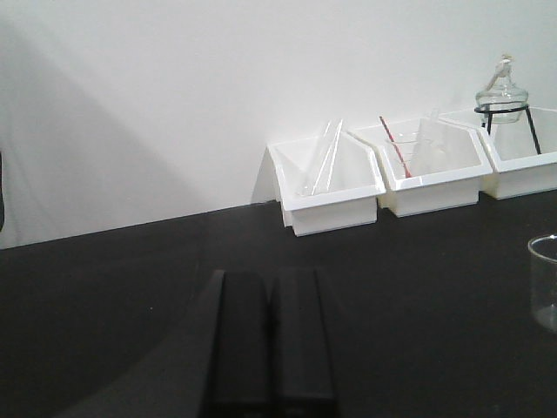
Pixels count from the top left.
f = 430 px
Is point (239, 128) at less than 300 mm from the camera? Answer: No.
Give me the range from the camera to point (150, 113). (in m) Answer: About 0.795 m.
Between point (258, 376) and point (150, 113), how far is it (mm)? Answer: About 770 mm.
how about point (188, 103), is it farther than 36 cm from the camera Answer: Yes.
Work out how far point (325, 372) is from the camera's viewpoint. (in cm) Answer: About 7.6 cm.
